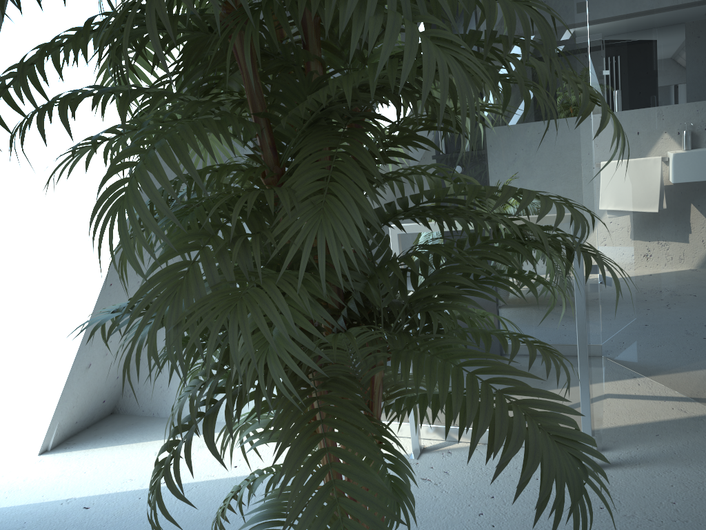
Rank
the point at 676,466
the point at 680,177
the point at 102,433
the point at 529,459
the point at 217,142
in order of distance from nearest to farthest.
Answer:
the point at 529,459 < the point at 217,142 < the point at 676,466 < the point at 680,177 < the point at 102,433

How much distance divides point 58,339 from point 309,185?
2037 mm

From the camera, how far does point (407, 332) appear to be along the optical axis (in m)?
1.03

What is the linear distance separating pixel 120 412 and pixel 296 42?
2.50 m

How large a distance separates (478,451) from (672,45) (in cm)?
168

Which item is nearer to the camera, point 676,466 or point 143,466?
point 676,466

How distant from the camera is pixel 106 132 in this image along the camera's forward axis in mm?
963

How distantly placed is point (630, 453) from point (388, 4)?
1957mm

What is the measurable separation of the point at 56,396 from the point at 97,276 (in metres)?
0.61

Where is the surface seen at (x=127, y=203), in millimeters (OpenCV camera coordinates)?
(-273, -74, 742)

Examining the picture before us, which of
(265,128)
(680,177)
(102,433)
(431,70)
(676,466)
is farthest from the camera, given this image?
(102,433)

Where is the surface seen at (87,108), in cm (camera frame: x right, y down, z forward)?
(-94, -55, 216)

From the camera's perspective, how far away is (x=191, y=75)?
1.10 m

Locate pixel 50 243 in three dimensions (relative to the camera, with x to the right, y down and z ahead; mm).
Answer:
(-1167, -81, 2359)

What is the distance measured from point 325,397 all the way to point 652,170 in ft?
6.81

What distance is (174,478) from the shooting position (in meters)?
2.31

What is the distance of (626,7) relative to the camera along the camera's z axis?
251 centimetres

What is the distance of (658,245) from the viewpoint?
99.7 inches

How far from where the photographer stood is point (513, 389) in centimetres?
80

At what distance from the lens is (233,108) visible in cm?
101

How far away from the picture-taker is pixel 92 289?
2.32 m

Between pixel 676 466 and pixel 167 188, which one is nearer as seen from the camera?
pixel 167 188

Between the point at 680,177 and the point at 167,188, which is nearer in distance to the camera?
the point at 167,188
